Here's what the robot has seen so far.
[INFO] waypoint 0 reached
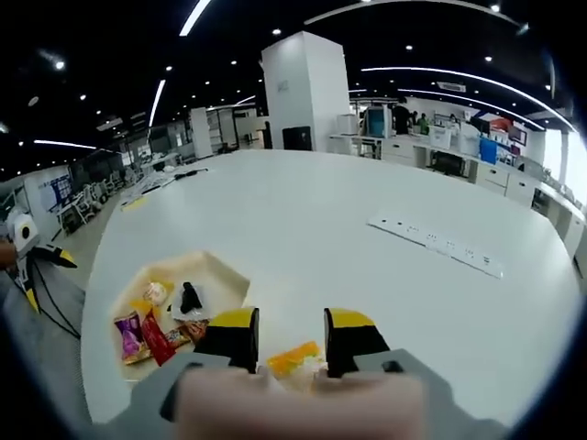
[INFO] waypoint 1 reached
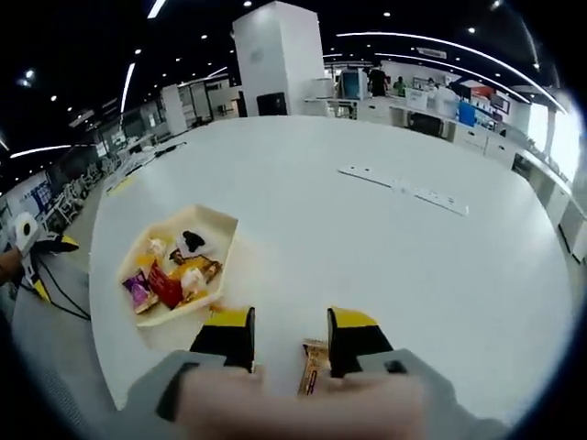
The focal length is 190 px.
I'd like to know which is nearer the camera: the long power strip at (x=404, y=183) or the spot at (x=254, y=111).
the long power strip at (x=404, y=183)

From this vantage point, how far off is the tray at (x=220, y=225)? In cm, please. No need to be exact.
roughly 28 centimetres

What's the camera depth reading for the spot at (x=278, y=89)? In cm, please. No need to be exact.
roughly 234 centimetres

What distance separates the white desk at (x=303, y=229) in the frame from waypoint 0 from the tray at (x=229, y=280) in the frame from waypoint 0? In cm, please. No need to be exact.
roughly 18 centimetres

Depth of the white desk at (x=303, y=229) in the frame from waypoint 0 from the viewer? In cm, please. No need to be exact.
roughly 36 centimetres

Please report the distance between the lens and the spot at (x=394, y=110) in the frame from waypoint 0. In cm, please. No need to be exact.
roughly 316 centimetres

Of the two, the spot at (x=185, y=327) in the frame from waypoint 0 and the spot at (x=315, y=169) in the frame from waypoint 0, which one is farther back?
the spot at (x=315, y=169) in the frame from waypoint 0

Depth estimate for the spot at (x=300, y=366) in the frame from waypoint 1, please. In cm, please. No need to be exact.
roughly 14 centimetres

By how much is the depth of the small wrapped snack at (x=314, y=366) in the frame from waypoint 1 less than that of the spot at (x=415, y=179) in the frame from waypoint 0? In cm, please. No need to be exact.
45 centimetres

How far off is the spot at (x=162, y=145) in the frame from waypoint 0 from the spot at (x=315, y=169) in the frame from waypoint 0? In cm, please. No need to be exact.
roughly 676 centimetres

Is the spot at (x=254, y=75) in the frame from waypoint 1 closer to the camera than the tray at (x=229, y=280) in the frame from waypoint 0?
no

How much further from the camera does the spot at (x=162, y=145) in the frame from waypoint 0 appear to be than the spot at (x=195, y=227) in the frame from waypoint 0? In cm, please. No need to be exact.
roughly 474 centimetres

